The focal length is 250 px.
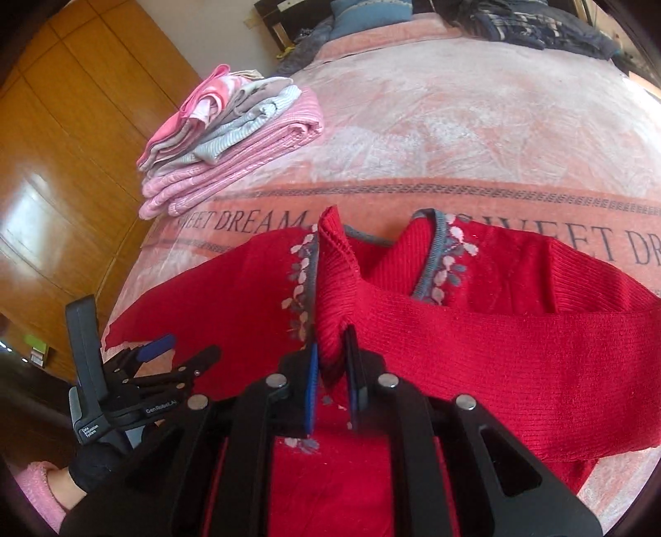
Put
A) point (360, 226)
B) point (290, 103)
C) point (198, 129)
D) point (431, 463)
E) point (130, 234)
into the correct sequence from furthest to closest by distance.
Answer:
point (130, 234)
point (290, 103)
point (198, 129)
point (360, 226)
point (431, 463)

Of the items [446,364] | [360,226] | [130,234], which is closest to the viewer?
[446,364]

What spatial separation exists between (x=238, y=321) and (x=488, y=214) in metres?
0.288

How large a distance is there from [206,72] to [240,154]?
1992 millimetres

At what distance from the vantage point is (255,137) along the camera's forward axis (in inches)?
15.65

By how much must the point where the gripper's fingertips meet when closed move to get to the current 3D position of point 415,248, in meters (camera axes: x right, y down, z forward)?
(0.068, -0.055, 0.073)

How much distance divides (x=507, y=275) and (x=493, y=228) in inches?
1.86

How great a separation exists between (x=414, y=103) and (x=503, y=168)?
9.18 inches

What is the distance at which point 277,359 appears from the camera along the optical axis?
21.9 centimetres

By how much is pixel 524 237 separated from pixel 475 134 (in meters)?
0.184

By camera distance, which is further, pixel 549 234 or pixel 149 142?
pixel 149 142

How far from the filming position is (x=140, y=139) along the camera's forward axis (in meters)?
1.221

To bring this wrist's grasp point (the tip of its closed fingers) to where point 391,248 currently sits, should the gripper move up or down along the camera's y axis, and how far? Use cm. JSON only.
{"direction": "up", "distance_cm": 5.5}

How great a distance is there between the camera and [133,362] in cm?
19.7

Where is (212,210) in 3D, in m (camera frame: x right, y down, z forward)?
(-0.235, -0.120, 0.451)

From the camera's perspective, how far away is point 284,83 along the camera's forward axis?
439 mm

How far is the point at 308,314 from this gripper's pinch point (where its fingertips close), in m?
0.105

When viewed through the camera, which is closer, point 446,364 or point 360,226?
point 446,364

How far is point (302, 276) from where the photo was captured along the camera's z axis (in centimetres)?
25.9

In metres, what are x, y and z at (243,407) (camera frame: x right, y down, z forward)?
(-0.026, 0.039, 0.062)

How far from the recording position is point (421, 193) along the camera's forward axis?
255 millimetres

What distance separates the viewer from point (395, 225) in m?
0.247

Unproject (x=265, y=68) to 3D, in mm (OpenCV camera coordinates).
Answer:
(-487, -1462, 1353)

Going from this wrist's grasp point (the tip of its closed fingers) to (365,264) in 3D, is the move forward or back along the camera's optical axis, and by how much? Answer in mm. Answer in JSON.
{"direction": "forward", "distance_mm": 101}

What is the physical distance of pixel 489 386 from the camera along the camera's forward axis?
0.389 feet

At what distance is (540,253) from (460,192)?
108mm
